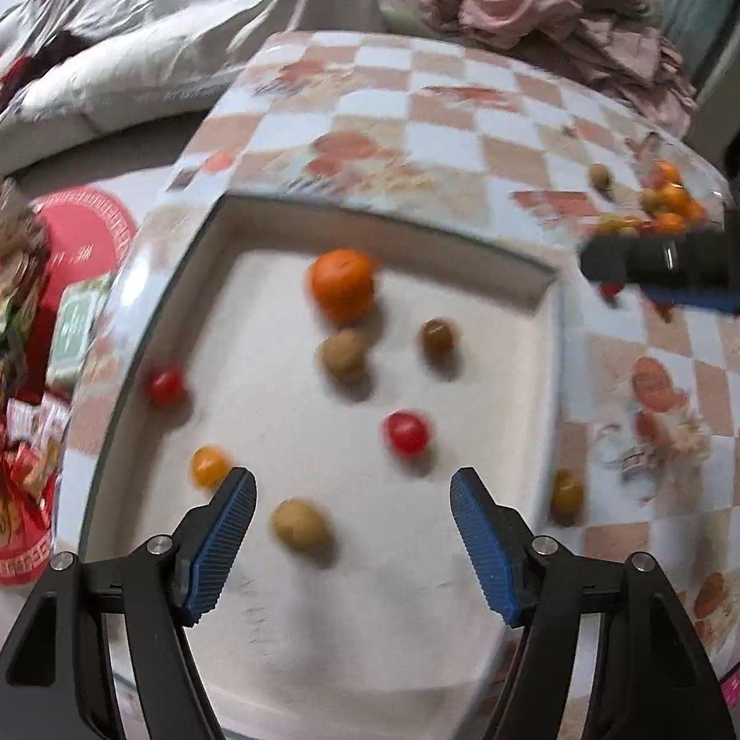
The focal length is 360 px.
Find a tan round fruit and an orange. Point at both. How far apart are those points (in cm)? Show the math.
Tan round fruit: at (298, 522), depth ≈ 14.5 cm
Orange: at (341, 277), depth ≈ 17.2 cm
Difference in the image plane ≈ 11.3 cm
Depth difference = 17.2 − 14.5 = 2.7 cm
Straight-line distance = √(difference in the image plane² + depth difference²) = √(11.3² + 2.7²) = 11.6 cm
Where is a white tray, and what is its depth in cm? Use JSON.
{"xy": [379, 643], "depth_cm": 14.7}
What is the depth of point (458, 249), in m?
0.190
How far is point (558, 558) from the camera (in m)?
0.065
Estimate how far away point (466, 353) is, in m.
0.195
